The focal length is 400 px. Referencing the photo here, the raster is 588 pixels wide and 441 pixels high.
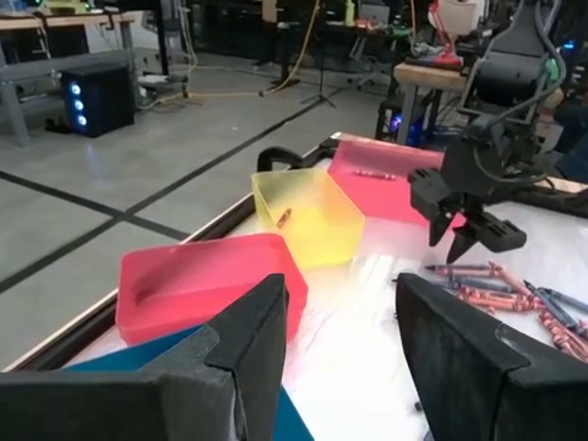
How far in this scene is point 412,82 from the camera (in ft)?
6.590

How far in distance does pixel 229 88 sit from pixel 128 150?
1662 millimetres

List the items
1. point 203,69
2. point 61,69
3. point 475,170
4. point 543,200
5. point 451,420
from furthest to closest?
point 203,69, point 61,69, point 543,200, point 475,170, point 451,420

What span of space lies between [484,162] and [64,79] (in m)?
3.142

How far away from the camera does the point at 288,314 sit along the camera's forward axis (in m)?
0.418

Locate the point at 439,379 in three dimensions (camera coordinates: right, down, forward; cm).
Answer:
(2.9, 3.1, 7.7)

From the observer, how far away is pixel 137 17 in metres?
3.689

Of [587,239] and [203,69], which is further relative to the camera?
[203,69]

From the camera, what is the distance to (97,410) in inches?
1.42

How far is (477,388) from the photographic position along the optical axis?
2.48 inches

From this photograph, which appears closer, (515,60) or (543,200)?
(515,60)

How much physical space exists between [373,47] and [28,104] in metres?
2.878

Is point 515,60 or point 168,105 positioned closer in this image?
point 515,60

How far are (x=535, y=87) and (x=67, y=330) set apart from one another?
563 millimetres

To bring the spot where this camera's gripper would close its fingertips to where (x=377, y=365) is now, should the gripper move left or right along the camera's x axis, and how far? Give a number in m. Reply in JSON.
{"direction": "right", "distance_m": 0.076}

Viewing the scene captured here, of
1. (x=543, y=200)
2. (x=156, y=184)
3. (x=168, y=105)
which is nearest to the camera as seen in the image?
(x=543, y=200)

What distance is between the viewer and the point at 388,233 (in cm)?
64.7

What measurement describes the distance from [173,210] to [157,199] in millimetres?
168

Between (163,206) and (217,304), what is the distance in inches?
72.93

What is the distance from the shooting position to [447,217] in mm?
497

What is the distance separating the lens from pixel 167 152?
284.9cm

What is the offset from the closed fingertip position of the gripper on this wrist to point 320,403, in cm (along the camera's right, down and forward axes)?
(1.2, 15.4, 26.4)

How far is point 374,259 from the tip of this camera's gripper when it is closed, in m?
0.489

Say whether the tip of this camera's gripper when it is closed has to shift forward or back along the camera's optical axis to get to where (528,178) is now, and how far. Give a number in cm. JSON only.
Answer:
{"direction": "forward", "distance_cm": 30.3}

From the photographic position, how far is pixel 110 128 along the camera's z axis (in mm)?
3107

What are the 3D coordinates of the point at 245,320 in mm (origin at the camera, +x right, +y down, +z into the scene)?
(-9, 19, 77)

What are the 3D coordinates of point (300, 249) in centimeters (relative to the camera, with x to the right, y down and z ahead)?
(0.9, 3.9, 53.4)
